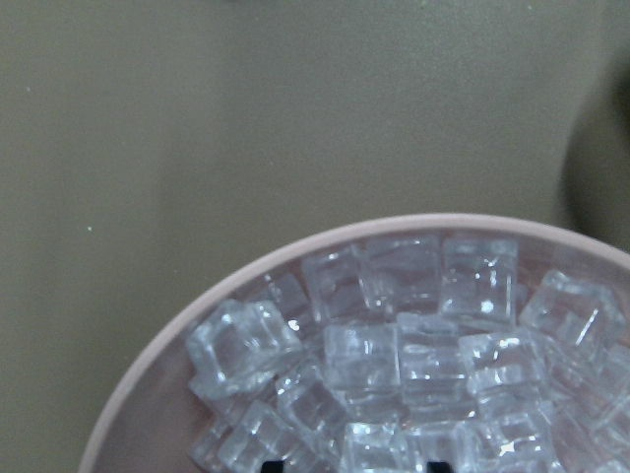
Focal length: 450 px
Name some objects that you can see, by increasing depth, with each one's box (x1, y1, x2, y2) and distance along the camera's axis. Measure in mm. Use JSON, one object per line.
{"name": "clear plastic cube", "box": [520, 270, 626, 371], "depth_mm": 144}
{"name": "clear plastic cube", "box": [475, 409, 556, 467], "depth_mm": 146}
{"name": "clear plastic cube", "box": [459, 329, 545, 394], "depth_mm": 146}
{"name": "clear plastic cube", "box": [405, 422, 476, 473], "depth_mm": 147}
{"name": "clear plastic cube", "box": [397, 313, 470, 407], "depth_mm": 147}
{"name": "clear plastic cube", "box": [186, 300, 302, 399], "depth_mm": 147}
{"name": "clear plastic cube", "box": [441, 237, 518, 331], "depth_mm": 148}
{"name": "clear plastic cube", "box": [342, 423, 411, 473], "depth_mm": 148}
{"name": "clear plastic cube", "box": [324, 324, 400, 391], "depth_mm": 148}
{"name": "clear plastic cube", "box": [362, 236, 441, 315], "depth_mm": 150}
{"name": "clear plastic cube", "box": [276, 360, 349, 461], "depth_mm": 151}
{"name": "clear plastic cube", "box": [301, 245, 375, 324], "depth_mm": 152}
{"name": "clear plastic cube", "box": [218, 401, 330, 473], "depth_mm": 152}
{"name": "clear plastic cube", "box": [189, 418, 231, 473], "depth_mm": 154}

